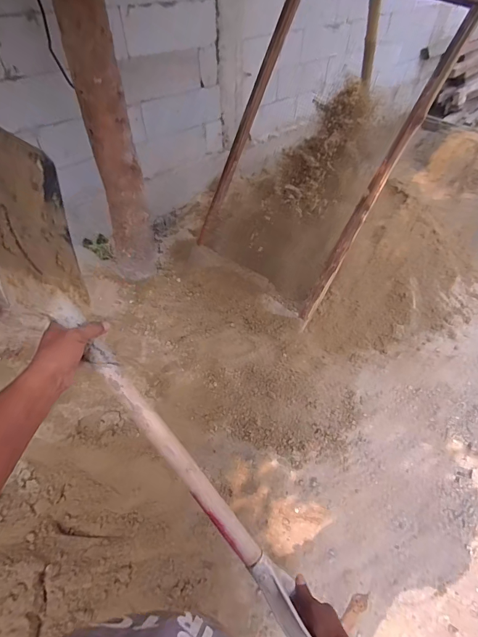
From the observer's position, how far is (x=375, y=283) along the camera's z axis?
6.704ft

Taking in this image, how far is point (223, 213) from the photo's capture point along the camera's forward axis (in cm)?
219.3

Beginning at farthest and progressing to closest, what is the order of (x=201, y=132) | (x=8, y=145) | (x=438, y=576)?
(x=201, y=132)
(x=438, y=576)
(x=8, y=145)

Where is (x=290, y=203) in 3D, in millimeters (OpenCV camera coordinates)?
(275, -581, 1791)

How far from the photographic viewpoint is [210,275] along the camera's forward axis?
205.0 centimetres

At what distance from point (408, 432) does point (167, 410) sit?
3.774 ft

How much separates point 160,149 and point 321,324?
5.028 feet

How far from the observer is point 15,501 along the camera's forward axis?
3.909 ft

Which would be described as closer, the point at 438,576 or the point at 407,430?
the point at 438,576

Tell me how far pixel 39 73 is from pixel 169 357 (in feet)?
4.706

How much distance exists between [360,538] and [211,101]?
260.6 centimetres

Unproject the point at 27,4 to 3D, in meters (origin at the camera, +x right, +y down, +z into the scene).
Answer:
(-0.864, -1.290, 1.550)

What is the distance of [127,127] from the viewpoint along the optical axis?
159.3cm

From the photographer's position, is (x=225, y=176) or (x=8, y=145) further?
(x=225, y=176)

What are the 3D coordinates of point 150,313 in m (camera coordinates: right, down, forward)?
(-0.463, -0.017, 1.863)

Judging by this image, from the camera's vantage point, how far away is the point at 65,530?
48.75 inches

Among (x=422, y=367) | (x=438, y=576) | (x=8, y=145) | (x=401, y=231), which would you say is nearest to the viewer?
(x=8, y=145)

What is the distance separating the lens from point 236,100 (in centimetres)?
244.6

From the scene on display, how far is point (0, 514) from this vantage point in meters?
1.158

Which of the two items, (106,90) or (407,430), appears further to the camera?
(407,430)

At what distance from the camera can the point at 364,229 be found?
87.59 inches

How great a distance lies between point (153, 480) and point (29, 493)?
42.5 centimetres

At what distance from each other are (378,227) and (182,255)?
126.6 cm
